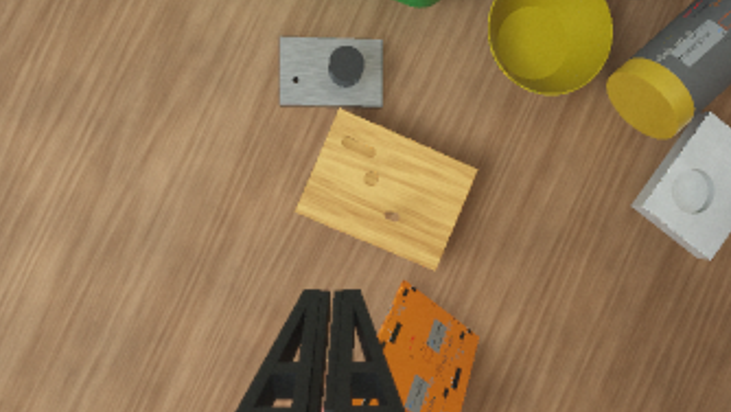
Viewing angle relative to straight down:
5°
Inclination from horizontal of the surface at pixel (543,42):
0°
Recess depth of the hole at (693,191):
0.007 metres
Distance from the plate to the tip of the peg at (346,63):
0.020 metres
